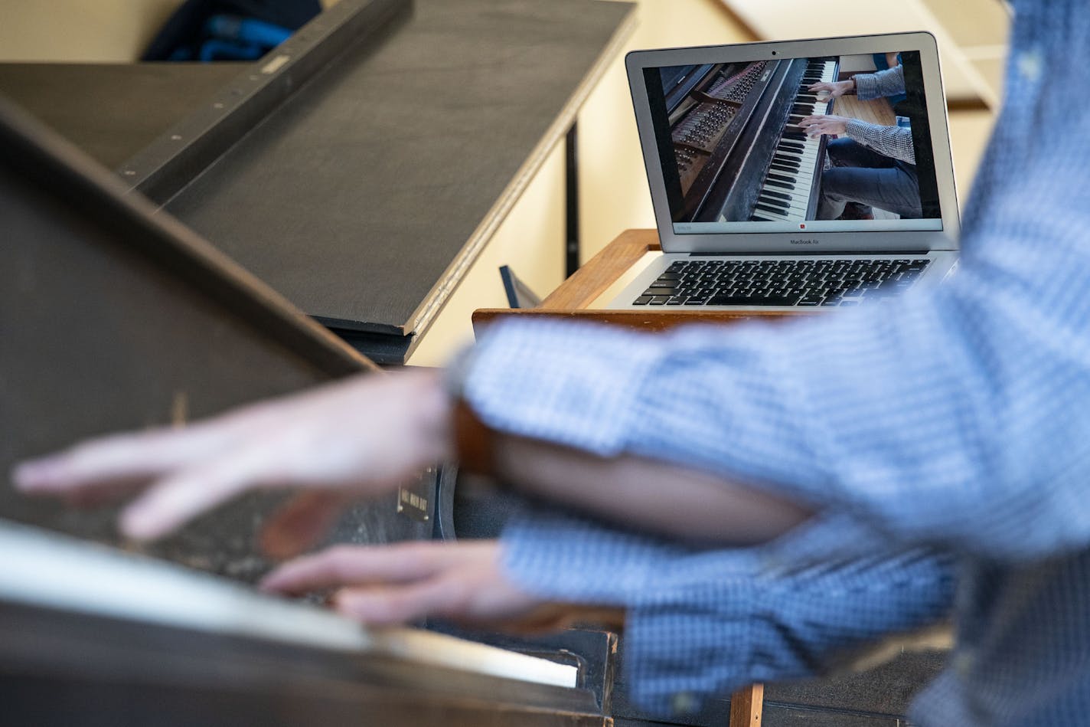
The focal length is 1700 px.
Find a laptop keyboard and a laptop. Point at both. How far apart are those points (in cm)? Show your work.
Laptop keyboard: pixel (783, 282), depth ≈ 162.5 cm
Laptop: pixel (792, 174), depth ≈ 175.3 cm
Difference in the image plane ≈ 12.1 cm
Depth difference = 175.3 - 162.5 = 12.8 cm
Distance = √(difference in the image plane² + depth difference²) = √(12.1² + 12.8²) = 17.6 cm
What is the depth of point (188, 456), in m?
0.917
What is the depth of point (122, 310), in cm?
96.6
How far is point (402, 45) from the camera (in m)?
2.333
